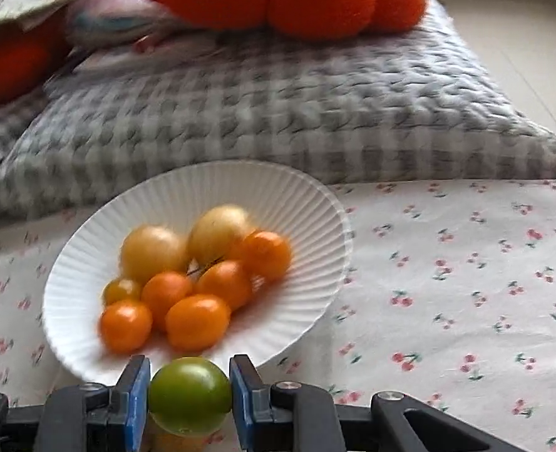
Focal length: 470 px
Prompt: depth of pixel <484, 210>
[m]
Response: 0.346 m

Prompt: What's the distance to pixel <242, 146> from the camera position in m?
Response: 0.400 m

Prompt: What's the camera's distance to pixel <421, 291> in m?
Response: 0.305 m

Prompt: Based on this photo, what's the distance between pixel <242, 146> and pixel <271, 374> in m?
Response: 0.205 m

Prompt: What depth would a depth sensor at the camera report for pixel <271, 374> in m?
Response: 0.272 m

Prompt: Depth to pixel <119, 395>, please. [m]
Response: 0.097 m

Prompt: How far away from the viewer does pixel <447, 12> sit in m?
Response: 1.847 m

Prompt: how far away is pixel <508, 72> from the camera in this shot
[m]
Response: 1.360 m

